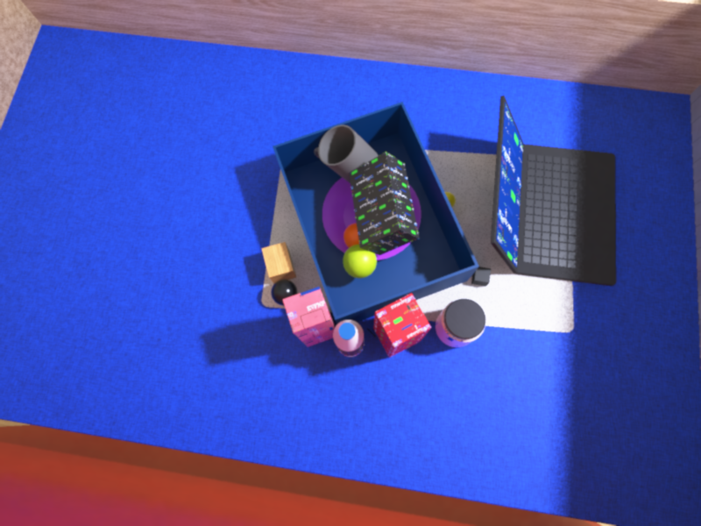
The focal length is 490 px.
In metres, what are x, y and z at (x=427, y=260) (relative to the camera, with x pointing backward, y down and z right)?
(-1.092, -0.005, 0.170)

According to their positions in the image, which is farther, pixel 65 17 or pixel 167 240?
pixel 65 17

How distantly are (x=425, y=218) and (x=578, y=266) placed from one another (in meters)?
0.346

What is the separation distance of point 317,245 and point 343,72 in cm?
46.4

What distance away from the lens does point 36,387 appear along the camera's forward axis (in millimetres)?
1047

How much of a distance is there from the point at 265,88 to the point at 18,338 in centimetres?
80.8

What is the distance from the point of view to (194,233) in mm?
1133

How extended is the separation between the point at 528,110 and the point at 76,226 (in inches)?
43.69

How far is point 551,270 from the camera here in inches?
42.01

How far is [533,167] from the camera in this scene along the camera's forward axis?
1.135 metres

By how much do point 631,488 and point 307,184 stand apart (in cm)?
91.9

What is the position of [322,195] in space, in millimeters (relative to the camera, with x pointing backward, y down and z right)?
(-1145, -158, -66)

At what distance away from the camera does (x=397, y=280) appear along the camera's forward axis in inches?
42.58

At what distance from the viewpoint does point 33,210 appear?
116.2cm

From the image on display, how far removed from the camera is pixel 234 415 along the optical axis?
1018mm

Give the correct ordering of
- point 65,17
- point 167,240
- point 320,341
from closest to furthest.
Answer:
point 320,341
point 167,240
point 65,17

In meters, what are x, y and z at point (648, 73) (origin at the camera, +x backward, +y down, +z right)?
(-1.143, -0.441, 0.693)

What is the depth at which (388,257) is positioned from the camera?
1075mm

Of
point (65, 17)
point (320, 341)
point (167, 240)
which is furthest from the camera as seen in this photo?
point (65, 17)

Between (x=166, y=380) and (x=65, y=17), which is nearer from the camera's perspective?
(x=166, y=380)

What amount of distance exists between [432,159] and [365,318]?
41.3 centimetres

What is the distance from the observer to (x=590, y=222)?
109.5 centimetres

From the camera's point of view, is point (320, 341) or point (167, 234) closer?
point (320, 341)
